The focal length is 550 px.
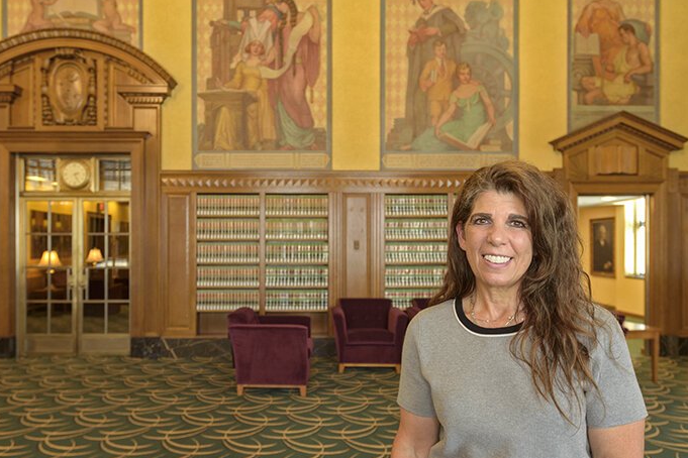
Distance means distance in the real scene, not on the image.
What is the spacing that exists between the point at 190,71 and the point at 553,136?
19.6ft

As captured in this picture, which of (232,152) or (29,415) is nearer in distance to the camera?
(29,415)

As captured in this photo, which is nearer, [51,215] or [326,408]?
[326,408]

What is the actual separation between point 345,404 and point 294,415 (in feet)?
2.19

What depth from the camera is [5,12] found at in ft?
29.1

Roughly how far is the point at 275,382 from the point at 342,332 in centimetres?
138

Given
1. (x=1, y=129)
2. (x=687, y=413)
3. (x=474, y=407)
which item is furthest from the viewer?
(x=1, y=129)

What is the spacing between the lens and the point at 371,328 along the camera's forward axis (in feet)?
27.8

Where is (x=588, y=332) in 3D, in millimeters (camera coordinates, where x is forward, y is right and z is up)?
(1381, 616, -261)

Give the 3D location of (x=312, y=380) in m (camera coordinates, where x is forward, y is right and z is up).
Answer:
(7.29, -0.41, -1.99)

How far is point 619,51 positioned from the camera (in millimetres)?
8878

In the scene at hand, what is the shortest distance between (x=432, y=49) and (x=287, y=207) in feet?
11.4

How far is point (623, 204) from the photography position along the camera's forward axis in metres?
13.9

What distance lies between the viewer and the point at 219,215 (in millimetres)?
8957

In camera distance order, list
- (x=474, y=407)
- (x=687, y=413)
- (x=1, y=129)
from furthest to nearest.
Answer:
(x=1, y=129)
(x=687, y=413)
(x=474, y=407)

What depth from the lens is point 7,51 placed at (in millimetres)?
8588

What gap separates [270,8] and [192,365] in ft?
18.8

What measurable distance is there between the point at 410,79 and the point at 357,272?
10.7ft

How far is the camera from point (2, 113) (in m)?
8.72

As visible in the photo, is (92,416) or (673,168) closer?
(92,416)

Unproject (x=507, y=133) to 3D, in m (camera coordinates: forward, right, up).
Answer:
(8.93, 2.67, 1.55)

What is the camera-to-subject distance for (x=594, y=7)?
8883 mm

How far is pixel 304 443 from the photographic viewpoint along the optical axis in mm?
5072
